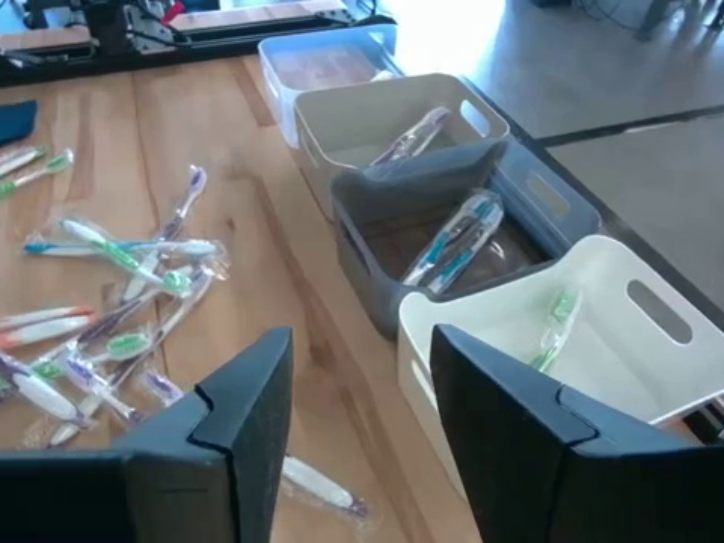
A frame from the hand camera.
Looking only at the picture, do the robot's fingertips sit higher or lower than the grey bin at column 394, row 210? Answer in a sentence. The robot's fingertips are lower in the picture.
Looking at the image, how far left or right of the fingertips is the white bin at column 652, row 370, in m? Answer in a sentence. The side-to-side move that centers the gripper on the white bin at column 652, row 370 is 0.238 m to the right.
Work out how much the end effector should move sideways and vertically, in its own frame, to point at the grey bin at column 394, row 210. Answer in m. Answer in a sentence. In gripper coordinates, pointing the fingers straight at the grey bin at column 394, row 210 calls for a shift of 0.056 m to the right and 0.062 m down.
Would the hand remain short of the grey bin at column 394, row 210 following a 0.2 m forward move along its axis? Yes
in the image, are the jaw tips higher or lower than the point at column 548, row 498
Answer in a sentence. In the image, the jaw tips appear higher than the point at column 548, row 498.
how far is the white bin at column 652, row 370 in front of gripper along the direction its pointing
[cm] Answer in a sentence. The axial distance from the jaws to the white bin at column 652, row 370 is 22.4 cm.
